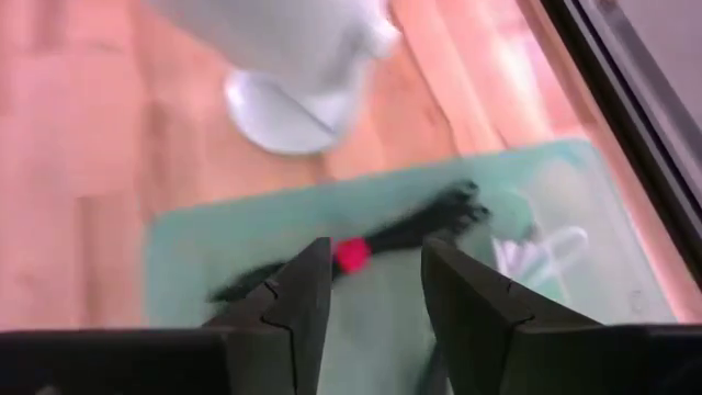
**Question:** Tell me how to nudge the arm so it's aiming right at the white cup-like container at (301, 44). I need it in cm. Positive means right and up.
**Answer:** -3.2, 6.3

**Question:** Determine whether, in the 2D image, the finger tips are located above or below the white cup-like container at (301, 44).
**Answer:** below

